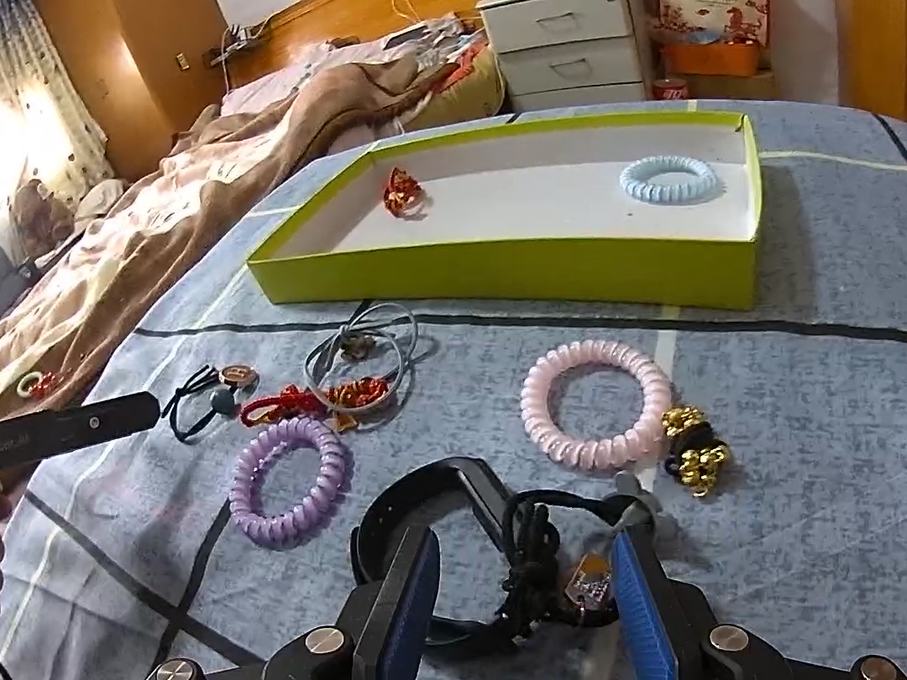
If the pink coil at (643, 436) were pushed a little toward the right edge of the frame, would it get farther from the centre?
Yes
Suppose a calibration error shifted a marker from the pink coil at (643, 436) to the purple coil at (275, 531). In which direction is the shift, left or right?
Left
